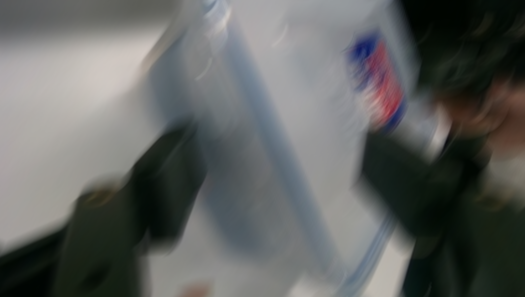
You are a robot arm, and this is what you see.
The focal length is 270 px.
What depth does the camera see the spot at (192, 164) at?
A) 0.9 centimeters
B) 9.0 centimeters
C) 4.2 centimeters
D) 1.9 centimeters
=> B)
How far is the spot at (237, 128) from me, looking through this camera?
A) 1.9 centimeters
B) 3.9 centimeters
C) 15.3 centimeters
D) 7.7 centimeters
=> D)
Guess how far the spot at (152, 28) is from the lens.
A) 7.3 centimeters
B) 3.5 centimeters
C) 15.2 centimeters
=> C)
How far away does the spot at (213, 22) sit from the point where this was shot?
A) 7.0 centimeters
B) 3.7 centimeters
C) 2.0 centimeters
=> A)
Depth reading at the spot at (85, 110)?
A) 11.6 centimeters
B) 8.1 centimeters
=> A)
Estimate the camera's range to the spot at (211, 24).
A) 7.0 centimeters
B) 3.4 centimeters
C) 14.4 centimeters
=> A)
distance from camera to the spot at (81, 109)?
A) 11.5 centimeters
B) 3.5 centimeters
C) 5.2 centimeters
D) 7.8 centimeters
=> A)
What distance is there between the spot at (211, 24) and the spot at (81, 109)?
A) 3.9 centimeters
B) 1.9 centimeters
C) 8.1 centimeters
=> C)
